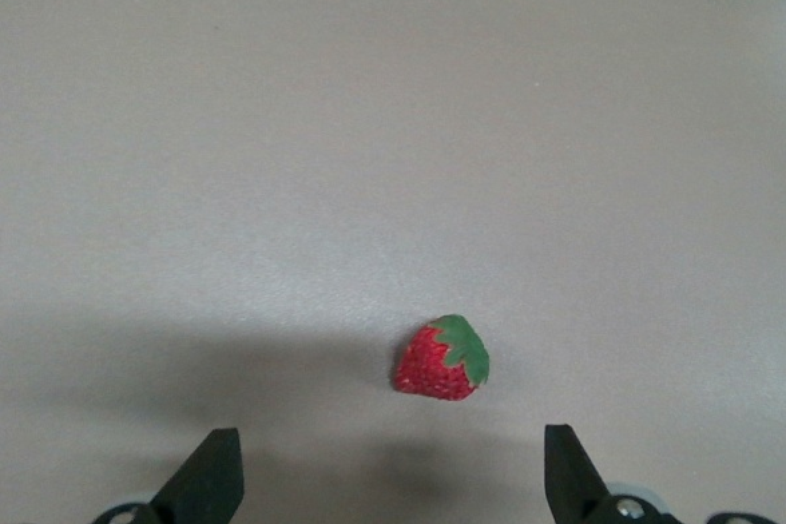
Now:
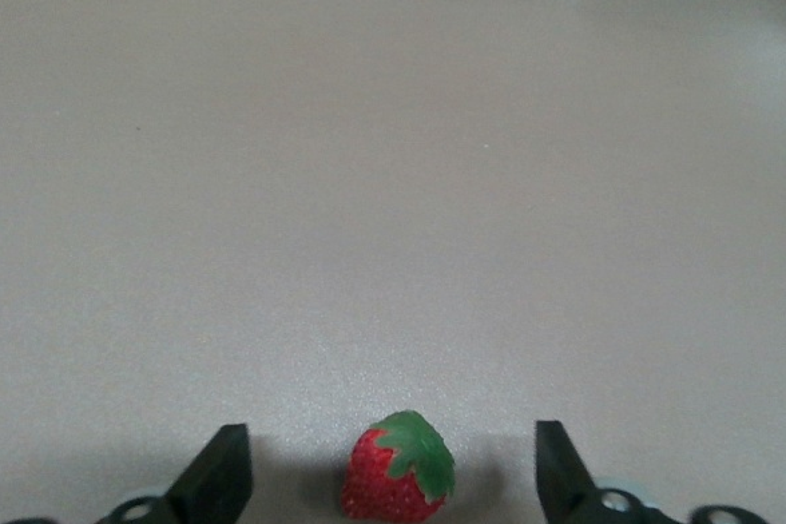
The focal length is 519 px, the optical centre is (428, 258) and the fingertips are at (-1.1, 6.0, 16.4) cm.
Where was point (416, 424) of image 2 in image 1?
[464, 327]
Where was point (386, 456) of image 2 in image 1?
[442, 349]
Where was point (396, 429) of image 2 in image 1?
[450, 330]
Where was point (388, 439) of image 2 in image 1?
[444, 336]
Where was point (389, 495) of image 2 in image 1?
[441, 378]
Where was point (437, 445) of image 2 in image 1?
[480, 345]
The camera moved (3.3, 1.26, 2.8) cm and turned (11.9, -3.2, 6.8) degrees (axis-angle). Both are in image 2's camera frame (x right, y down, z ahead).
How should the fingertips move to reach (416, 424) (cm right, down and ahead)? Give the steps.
Match in image 1: (464, 327)
Lens distortion: small
Without the rotation = (464, 327) rotated by (-11.9, 3.2, -6.8) degrees = (511, 435)
Disparity in x = 511 - 416 = 95 px
Pixels from centre = 511 - 428 = 83 px
Depth = (focal length * move right - pixels from centre * move ahead) / disparity = (519 * 3.3 - 83 * 2.8) / 95 = (1712.7 - 232.4) / 95 = 1480.3 / 95 = 15.6 cm
Right of the camera = (x - centre x) * depth / focal length = (416 - 428) * 15.6 / 519 = -0.4 cm
Down from the camera = (y - centre y) * depth / focal length = (424 - 258) * 15.6 / 519 = 5.0 cm
Offset = (right, down, depth) - fingertips = (-0.4, 5.0, 15.6) - (-1.1, 6.0, 16.4) = (0.7, -1.0, -0.8) cm
Would the fingertips close on that exact spot? maybe
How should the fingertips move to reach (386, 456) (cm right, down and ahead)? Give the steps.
Match in image 1: (442, 349)
Lens distortion: small
Without the rotation = (442, 349) rotated by (-11.9, 3.2, -6.8) degrees = (491, 462)
Disparity in x = 491 - 386 = 105 px
Pixels from centre = 491 - 428 = 63 px
Depth = (focal length * move right - pixels from centre * move ahead) / disparity = (519 * 3.3 - 63 * 2.8) / 105 = (1712.7 - 176.4) / 105 = 1536.3 / 105 = 14.6 cm
Right of the camera = (x - centre x) * depth / focal length = (386 - 428) * 14.6 / 519 = -1.2 cm
Down from the camera = (y - centre y) * depth / focal length = (456 - 258) * 14.6 / 519 = 5.6 cm
Offset = (right, down, depth) - fingertips = (-1.2, 5.6, 14.6) - (-1.1, 6.0, 16.4) = (-0.1, -0.4, -1.8) cm
Would the fingertips close on that exact spot? yes
